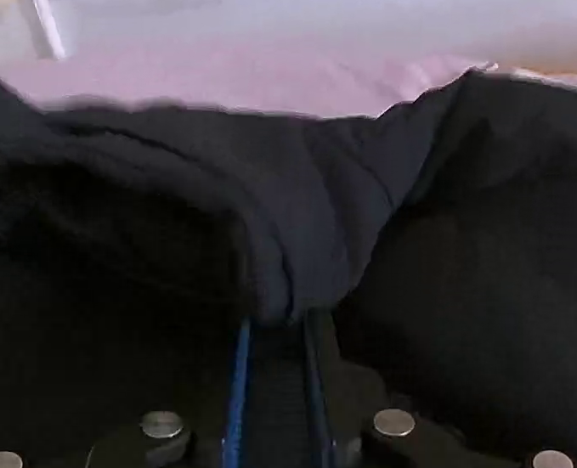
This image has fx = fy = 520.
(1) Find the depth of the spot at x=160, y=52. A rough figure will do.
Solution: Estimated at 16 in.
(2) The spot at x=376, y=8 — depth? A rough figure will do.
Solution: About 15 in.
(3) Depth to the spot at x=537, y=403, please. A rough figure will do.
Solution: I'd estimate 4 in.
(4) What's the spatial distance between the spot at x=359, y=32 and the spot at x=518, y=279? A rough figure will do.
Solution: Approximately 13 in.
